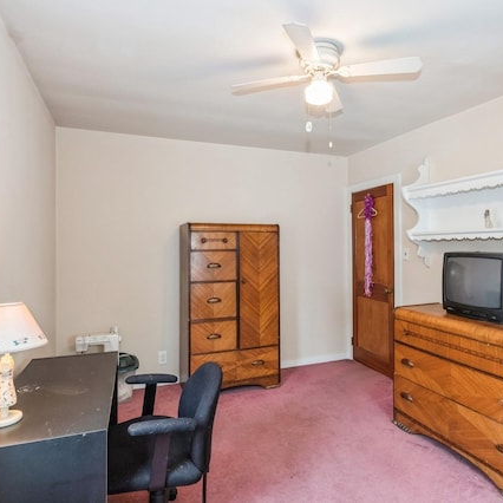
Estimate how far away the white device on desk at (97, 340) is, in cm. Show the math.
Endpoints: (74, 340), (121, 339)
Physical size ≈ 41.8 cm
Apparent size = sqrt((121 - 74)^2 + (340 - 339)^2) = 47 px
Focal length ≈ 380 px
Distance = focal length * physical size / apparent size = 380 * 41.8 / 47 = 338.0 cm
